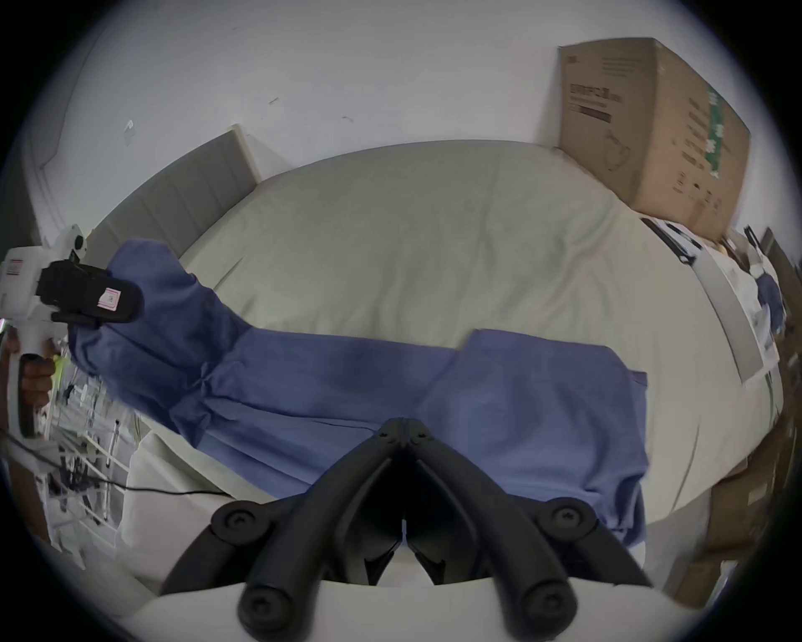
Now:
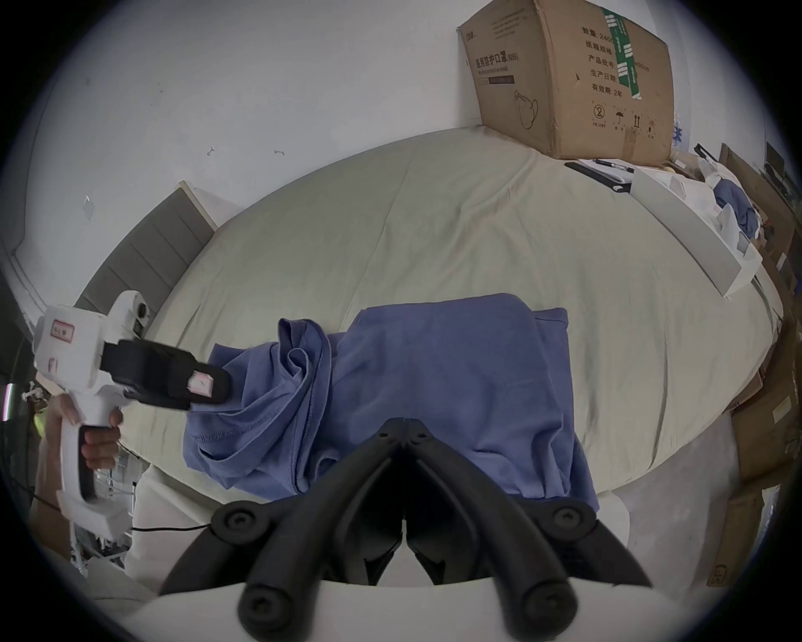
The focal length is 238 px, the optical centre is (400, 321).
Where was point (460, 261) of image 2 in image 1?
[565, 300]
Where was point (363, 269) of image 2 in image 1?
[465, 278]
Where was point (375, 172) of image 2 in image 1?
[457, 168]
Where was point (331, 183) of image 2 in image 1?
[404, 166]
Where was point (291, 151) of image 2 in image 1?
[360, 121]
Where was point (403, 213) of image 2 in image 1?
[500, 226]
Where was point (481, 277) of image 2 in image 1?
[584, 323]
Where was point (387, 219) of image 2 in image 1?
[483, 227]
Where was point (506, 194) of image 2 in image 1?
[598, 239]
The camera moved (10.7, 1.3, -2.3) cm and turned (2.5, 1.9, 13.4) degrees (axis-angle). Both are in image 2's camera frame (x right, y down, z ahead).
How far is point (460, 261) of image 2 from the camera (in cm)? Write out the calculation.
Match in image 1: (565, 300)
Lens distortion: too large to triangulate
Estimated depth ≈ 27.0 cm
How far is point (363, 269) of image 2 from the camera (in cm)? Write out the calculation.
Match in image 1: (465, 278)
Lens distortion: small
With the camera's turn undone = (465, 278) rotated by (-2.5, -1.9, -13.4) degrees = (446, 276)
Disparity in x = 446 − 363 = 83 px
Pixels from centre = 446 − 400 = 46 px
Depth = (focal length × move right − pixels from centre × move ahead) / disparity = (238 × 10.7 − 46 × (-2.3)) / 83 = (2546.6 − (-105.8)) / 83 = 2652.4 / 83 = 32.0 cm
